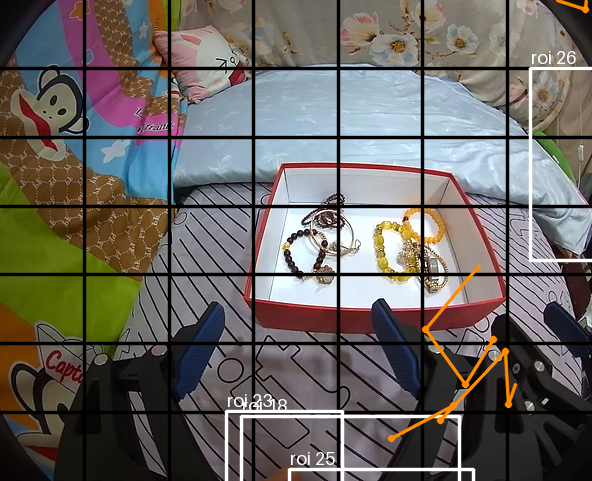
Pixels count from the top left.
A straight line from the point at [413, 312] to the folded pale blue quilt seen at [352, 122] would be thirty-nine centimetres long.
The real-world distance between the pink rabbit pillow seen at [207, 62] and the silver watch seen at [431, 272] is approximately eighty-eight centimetres.
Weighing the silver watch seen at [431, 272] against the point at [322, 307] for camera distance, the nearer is the point at [322, 307].
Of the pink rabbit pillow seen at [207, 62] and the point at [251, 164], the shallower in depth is the point at [251, 164].
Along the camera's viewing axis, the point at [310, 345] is nineteen centimetres out.
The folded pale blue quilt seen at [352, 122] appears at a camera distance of forty centimetres.
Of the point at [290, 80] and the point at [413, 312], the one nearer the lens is the point at [413, 312].
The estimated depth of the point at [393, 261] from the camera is twenty-four centimetres.
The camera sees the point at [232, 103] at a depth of fifty-five centimetres.
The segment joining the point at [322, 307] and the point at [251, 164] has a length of twenty-five centimetres.
